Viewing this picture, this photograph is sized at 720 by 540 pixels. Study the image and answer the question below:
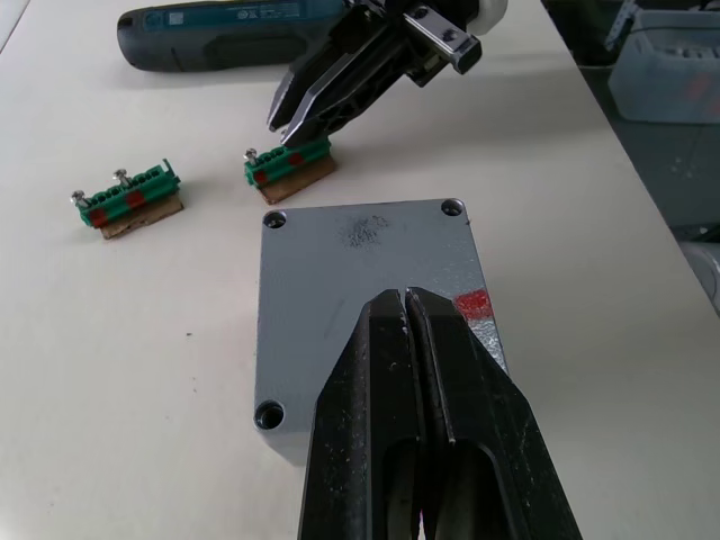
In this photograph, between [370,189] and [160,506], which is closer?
[160,506]

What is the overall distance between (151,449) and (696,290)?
24.5cm

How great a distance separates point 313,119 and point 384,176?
0.050 metres

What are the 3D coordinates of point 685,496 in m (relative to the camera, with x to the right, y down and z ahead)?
(0.116, 0.081, 0.156)

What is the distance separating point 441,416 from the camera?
0.061 metres

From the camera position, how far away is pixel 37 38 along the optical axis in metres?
0.311

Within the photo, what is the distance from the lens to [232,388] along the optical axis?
179mm

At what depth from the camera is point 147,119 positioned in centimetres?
26.6

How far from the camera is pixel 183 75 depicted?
28.8 cm

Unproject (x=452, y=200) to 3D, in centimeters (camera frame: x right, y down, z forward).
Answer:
(3.2, -2.4, 15.5)

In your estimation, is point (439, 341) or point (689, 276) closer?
point (439, 341)

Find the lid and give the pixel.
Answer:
(366, 291)

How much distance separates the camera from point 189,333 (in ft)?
0.633

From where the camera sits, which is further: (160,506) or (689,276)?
(689,276)

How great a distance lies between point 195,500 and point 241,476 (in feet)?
0.058

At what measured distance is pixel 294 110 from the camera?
0.227 m

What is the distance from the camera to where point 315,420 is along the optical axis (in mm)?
62

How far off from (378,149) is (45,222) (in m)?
0.179
